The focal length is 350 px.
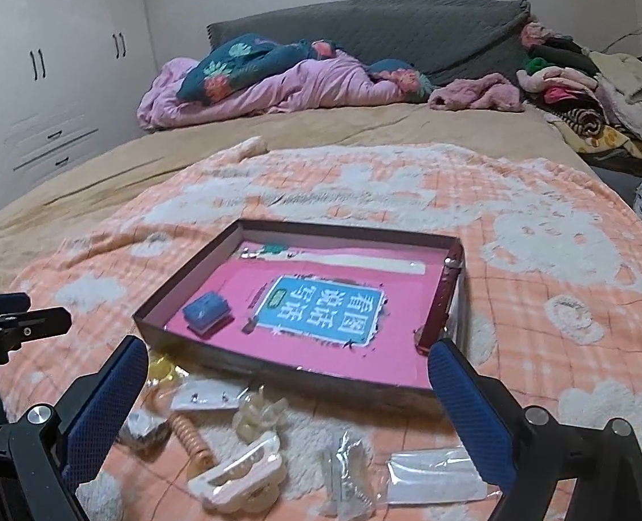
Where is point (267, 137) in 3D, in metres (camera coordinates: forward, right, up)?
(1.124, -0.175, 0.418)

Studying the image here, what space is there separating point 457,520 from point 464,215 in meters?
0.45

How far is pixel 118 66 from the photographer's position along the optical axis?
2127mm

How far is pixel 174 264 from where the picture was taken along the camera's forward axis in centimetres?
46.5

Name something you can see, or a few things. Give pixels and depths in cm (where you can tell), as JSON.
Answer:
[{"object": "shallow pink-lined box", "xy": [189, 301]}, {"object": "flat white packet", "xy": [434, 483], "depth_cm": 19.5}]

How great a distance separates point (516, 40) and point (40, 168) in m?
3.09

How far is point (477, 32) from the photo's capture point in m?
1.56

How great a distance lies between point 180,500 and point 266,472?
0.08 meters

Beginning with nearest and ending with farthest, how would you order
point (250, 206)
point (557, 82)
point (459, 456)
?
point (459, 456) < point (250, 206) < point (557, 82)

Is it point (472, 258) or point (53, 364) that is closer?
point (53, 364)

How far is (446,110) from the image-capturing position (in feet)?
4.23

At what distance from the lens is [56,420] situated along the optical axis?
0.194 ft

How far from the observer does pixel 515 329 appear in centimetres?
30.5

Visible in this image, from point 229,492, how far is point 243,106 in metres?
1.62

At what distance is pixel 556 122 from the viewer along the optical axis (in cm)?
119.4

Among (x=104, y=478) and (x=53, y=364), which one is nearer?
(x=104, y=478)

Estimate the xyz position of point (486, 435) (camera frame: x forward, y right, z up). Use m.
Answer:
(0.073, 0.043, -0.044)

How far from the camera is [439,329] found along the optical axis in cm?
29.4
